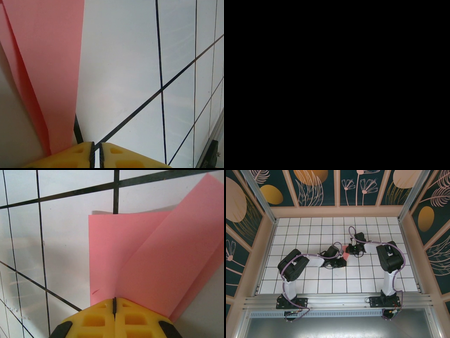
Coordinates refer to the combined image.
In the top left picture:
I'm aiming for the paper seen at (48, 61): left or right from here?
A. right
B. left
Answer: B. left
